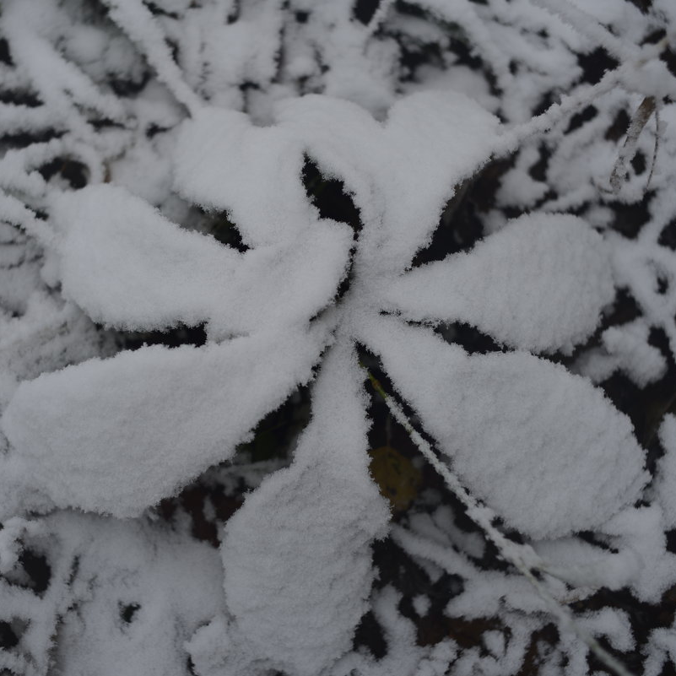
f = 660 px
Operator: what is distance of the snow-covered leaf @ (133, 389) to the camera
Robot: 8.2 in
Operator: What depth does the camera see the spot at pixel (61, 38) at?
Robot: 10.6 in
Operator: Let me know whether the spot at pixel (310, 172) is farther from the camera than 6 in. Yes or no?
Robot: Yes
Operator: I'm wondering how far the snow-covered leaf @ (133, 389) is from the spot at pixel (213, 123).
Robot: 4.3 in
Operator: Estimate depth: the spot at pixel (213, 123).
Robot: 9.9 in
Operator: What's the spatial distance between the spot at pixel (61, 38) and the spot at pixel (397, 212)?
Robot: 6.2 in
